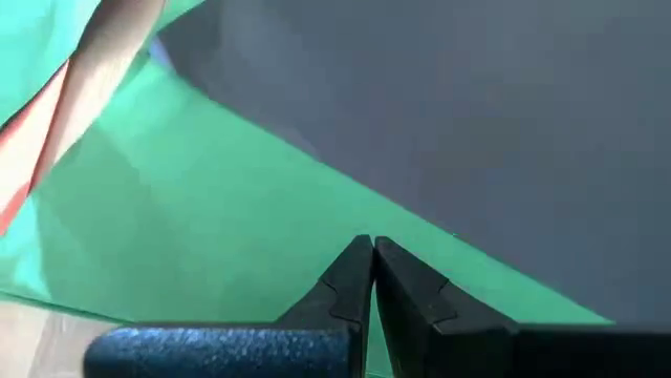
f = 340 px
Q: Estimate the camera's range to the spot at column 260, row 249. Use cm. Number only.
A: 11.3
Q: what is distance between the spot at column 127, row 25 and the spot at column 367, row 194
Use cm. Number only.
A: 11.9
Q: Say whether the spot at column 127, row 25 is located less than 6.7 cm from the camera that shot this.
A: no
